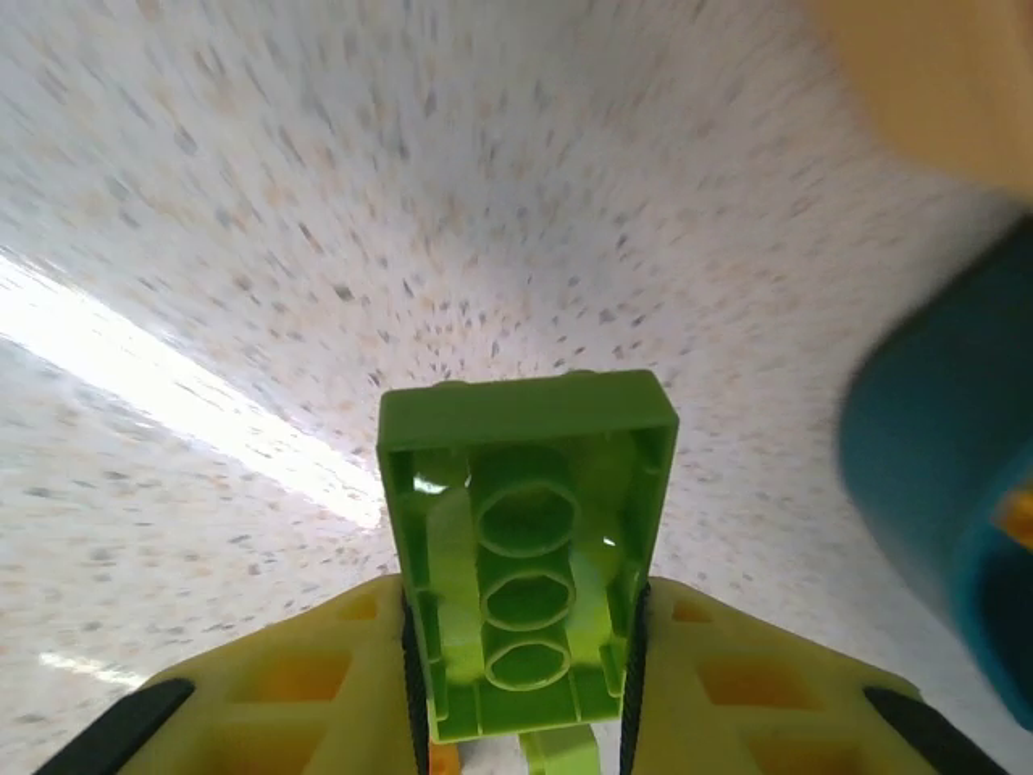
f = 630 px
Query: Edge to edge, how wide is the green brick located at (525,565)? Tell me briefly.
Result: Roughly 3.2 centimeters.
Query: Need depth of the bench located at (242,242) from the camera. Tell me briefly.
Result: 14.3 centimeters.
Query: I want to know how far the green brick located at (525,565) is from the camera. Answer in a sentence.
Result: Its depth is about 8.2 centimeters.
